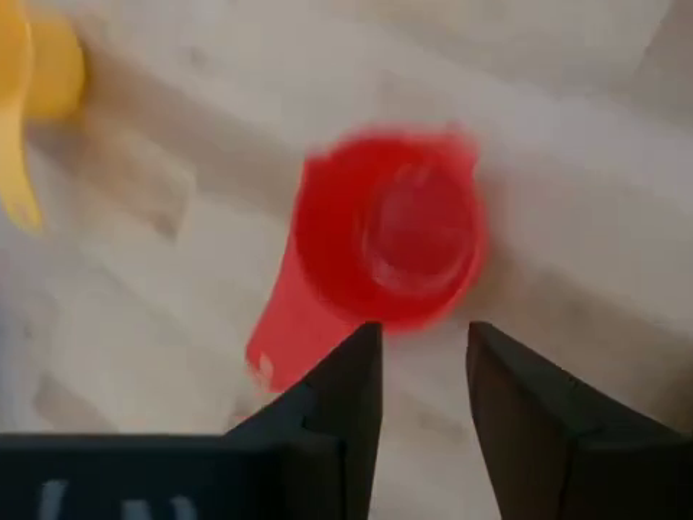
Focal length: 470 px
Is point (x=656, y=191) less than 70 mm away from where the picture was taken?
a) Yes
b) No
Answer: b)
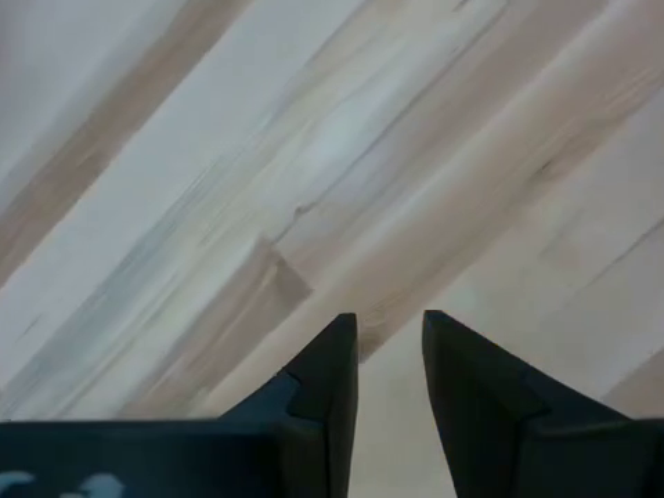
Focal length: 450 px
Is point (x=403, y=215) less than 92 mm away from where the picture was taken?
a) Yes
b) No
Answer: b)
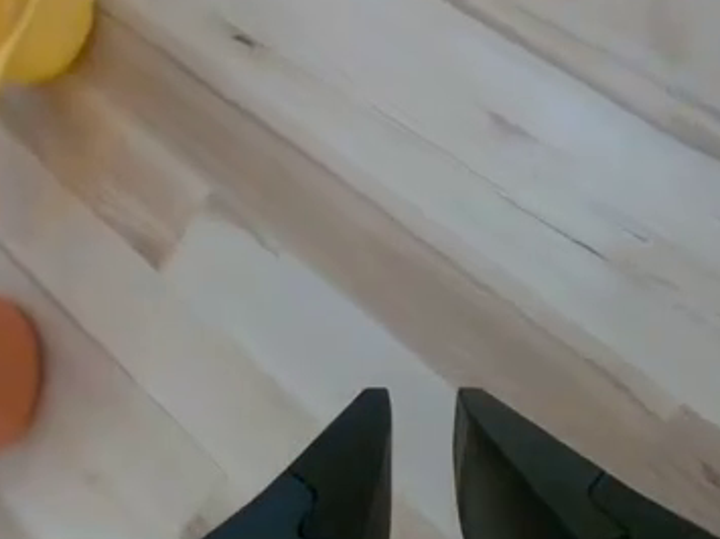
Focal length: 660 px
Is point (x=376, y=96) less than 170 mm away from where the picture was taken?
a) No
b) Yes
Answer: a)
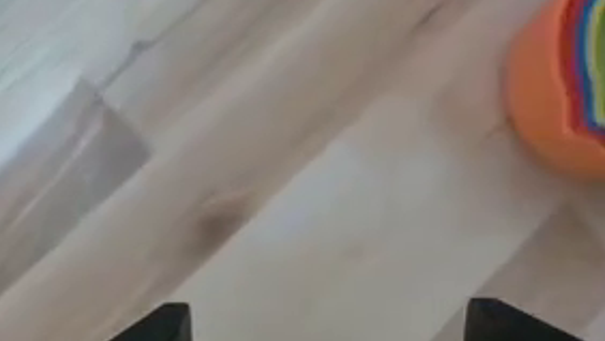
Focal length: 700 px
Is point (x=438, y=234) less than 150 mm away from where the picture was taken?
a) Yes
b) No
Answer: b)
